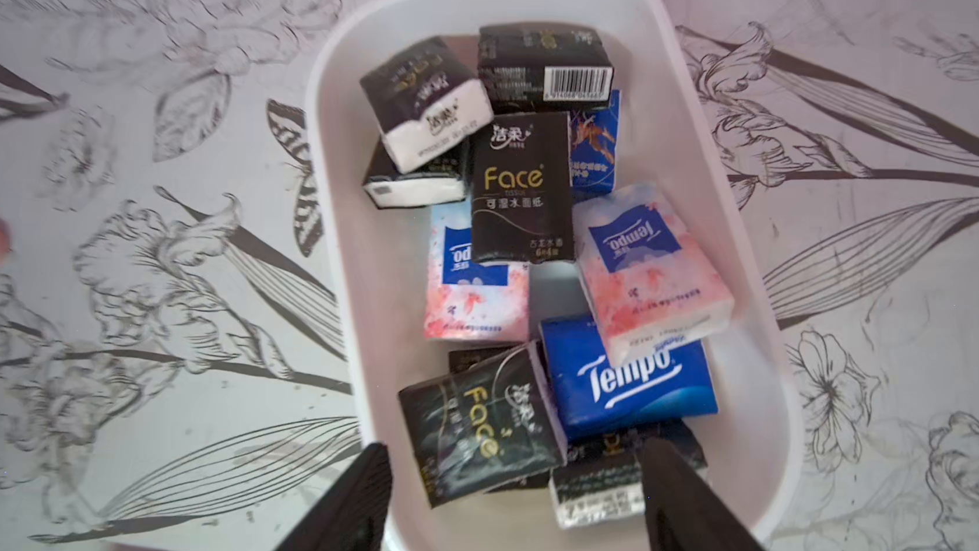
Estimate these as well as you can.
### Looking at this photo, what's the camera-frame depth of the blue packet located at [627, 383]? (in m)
About 0.181 m from the camera.

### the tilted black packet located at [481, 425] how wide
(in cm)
roughly 6.3 cm

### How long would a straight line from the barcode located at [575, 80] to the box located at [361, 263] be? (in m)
Just about 0.125 m.

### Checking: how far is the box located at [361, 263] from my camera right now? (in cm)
It's about 17.6 cm away.

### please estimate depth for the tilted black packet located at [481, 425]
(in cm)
Around 16.7 cm.

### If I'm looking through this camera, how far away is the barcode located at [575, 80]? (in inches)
I'd say 7.2 in.

